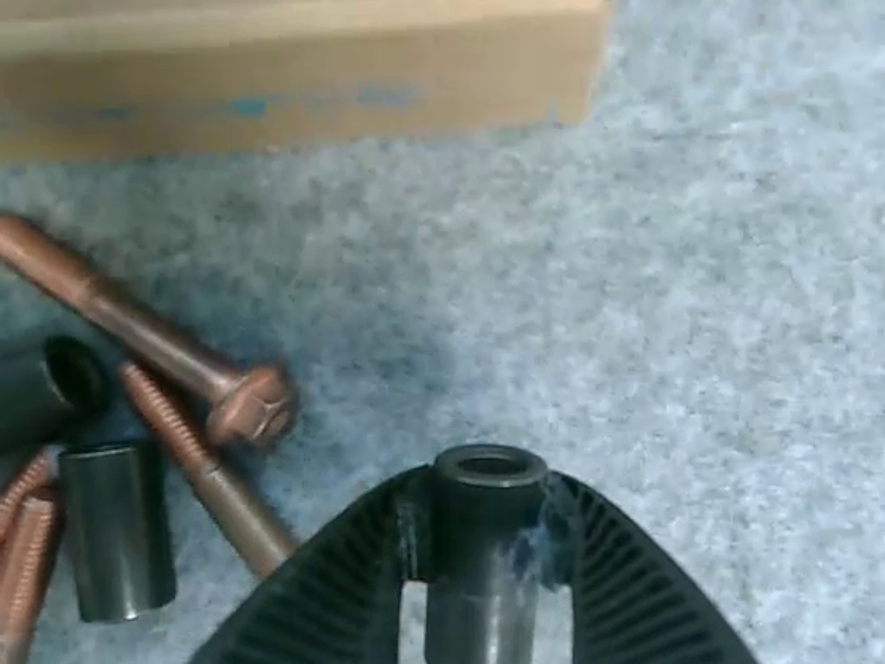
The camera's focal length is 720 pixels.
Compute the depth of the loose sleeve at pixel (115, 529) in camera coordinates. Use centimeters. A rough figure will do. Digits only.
14
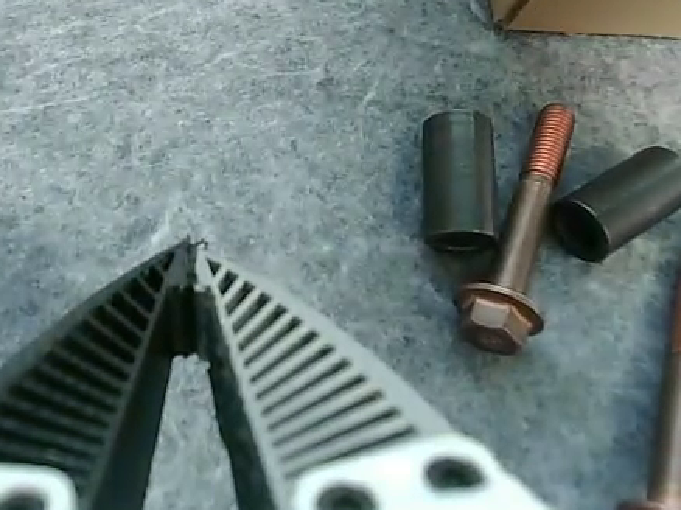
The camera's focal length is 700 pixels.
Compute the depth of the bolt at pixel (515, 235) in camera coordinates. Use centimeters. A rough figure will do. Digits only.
17
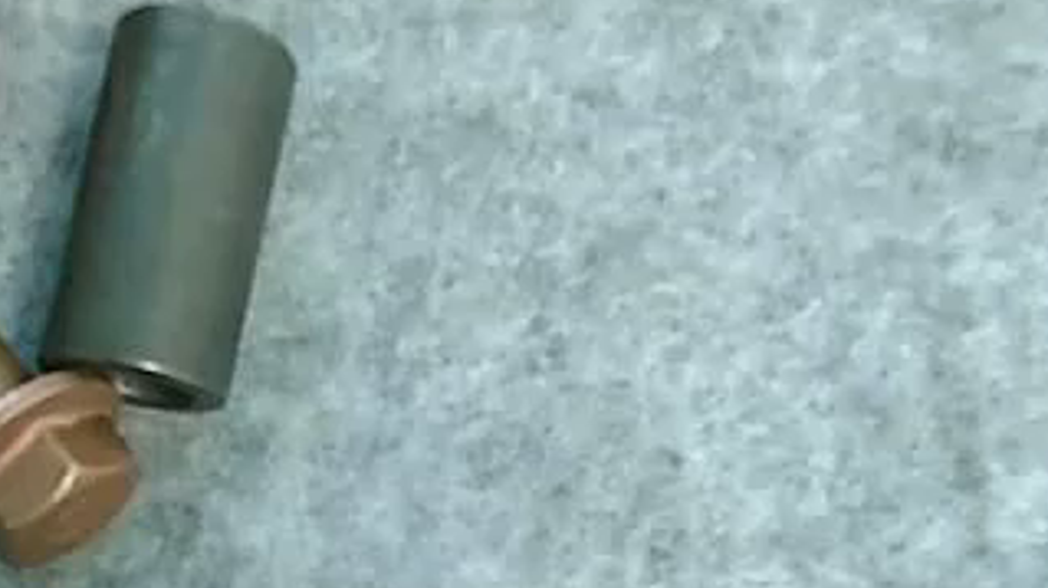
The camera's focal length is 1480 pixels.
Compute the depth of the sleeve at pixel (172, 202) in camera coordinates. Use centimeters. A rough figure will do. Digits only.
13
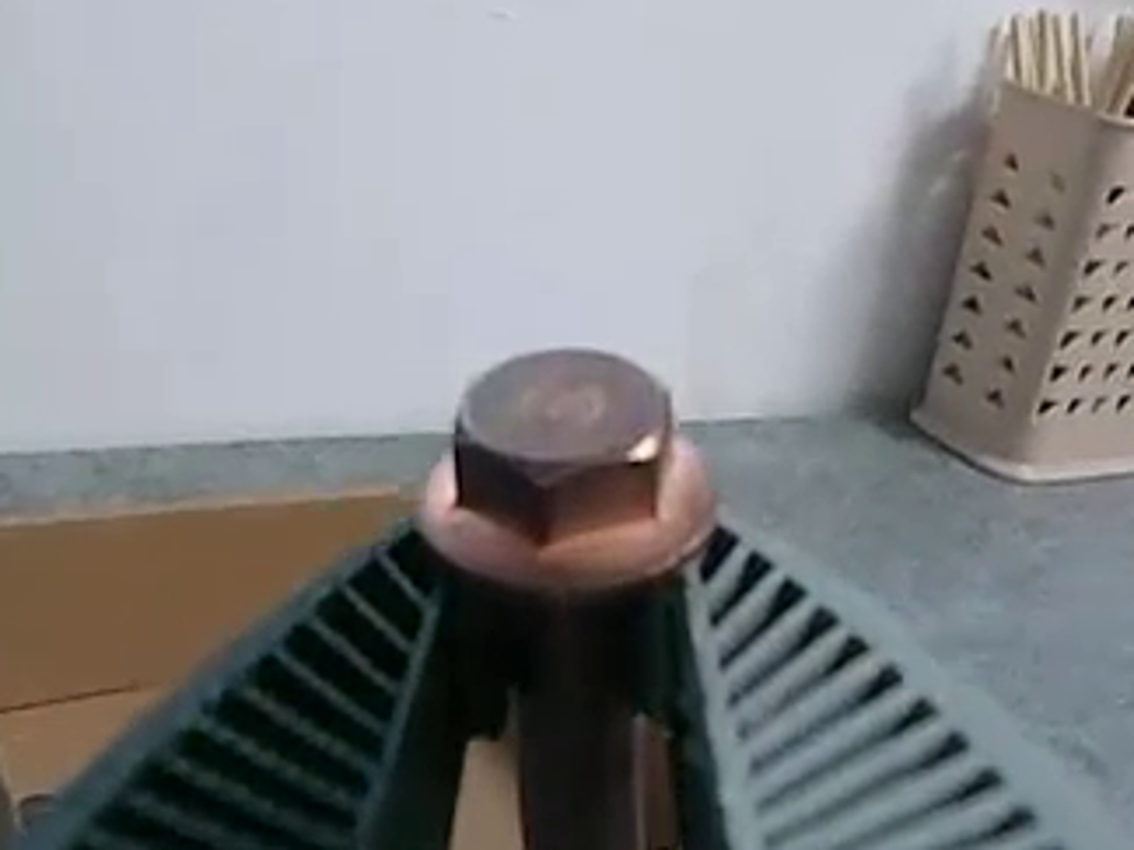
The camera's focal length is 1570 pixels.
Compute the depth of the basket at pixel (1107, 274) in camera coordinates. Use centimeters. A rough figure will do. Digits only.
66
